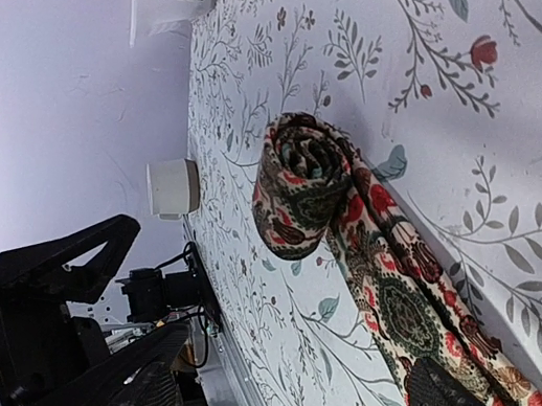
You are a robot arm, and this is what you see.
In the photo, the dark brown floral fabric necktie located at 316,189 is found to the right of the gripper.
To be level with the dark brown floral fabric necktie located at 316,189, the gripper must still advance seventy-four millimetres.
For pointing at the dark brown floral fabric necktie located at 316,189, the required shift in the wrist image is up.
